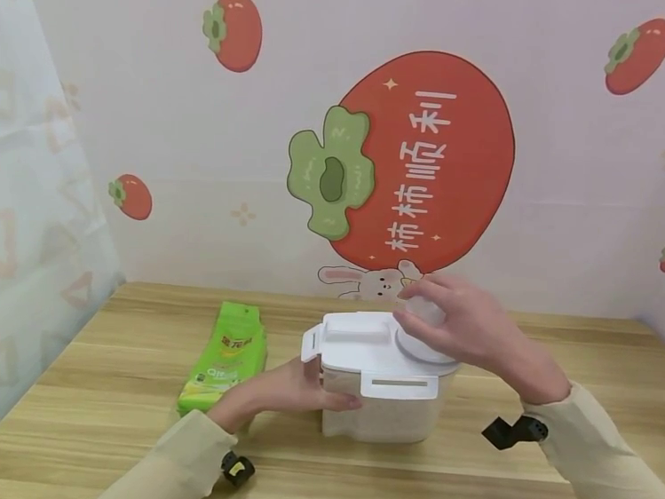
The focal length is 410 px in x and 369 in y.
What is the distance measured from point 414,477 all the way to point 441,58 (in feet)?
1.911

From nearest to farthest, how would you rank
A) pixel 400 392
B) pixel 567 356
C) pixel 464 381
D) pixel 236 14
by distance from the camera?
pixel 400 392, pixel 236 14, pixel 464 381, pixel 567 356

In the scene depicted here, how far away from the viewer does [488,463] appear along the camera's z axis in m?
0.497

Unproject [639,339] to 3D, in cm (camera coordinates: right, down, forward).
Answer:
(53.9, 17.6, 72.1)

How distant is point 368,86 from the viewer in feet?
1.874

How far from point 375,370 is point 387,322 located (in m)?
0.069

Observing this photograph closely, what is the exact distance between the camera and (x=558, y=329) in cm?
75.0

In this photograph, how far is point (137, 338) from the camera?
2.173ft

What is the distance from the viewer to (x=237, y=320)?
27.52 inches

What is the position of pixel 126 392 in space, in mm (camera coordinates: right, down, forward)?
(-295, 226, 578)

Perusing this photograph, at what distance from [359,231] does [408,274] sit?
0.428 feet

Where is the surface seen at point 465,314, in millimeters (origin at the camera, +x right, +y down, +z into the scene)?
(127, 69, 394)

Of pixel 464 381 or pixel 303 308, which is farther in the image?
pixel 303 308

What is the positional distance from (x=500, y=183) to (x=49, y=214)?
67.7cm

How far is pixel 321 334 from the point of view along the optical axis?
1.545ft

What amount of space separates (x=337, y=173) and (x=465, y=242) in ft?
0.828

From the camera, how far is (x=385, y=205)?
67.7cm

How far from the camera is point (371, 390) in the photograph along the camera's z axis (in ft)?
1.388

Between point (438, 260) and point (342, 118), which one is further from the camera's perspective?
point (438, 260)

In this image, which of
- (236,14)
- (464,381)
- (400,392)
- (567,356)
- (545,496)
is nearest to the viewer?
(400,392)

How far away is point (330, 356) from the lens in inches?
17.49

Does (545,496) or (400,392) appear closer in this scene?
(400,392)

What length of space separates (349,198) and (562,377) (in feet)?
1.342
